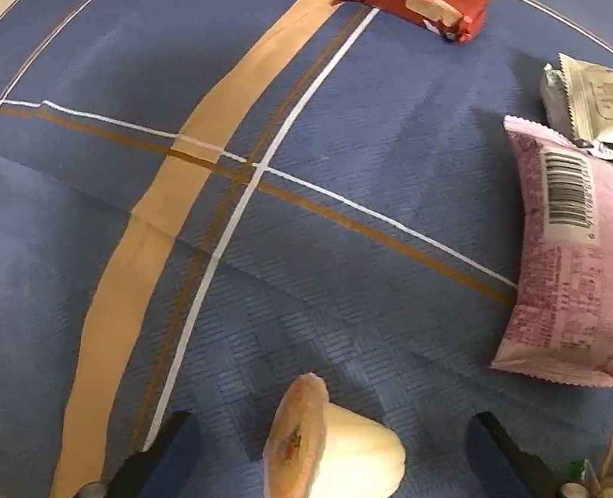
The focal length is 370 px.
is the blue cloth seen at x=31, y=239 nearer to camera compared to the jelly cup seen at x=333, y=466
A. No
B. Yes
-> A
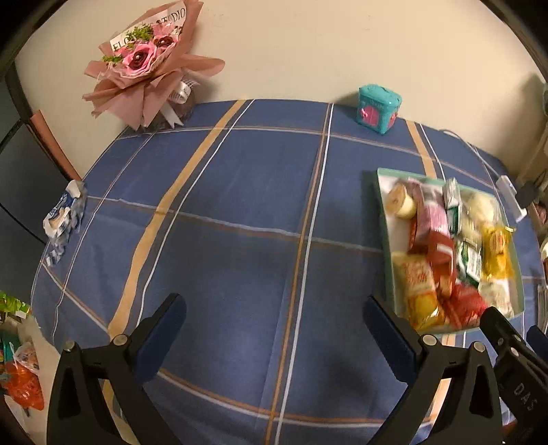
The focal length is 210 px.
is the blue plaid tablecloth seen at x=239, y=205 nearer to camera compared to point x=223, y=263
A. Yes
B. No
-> B
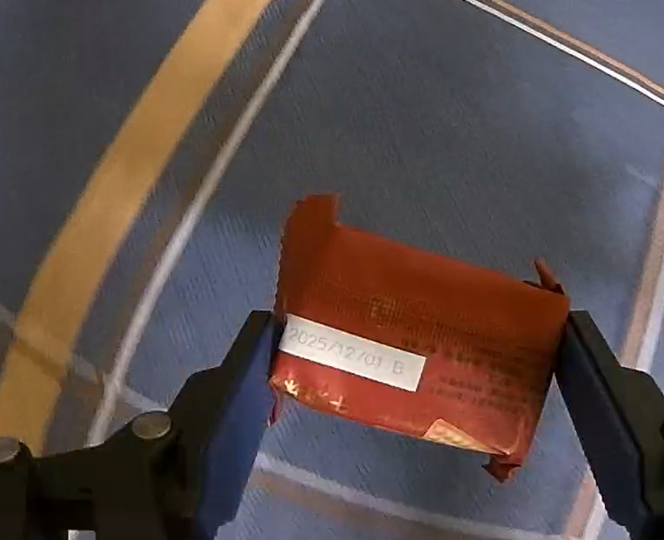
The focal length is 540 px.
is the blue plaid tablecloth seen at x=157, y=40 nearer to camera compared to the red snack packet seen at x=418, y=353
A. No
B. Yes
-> A
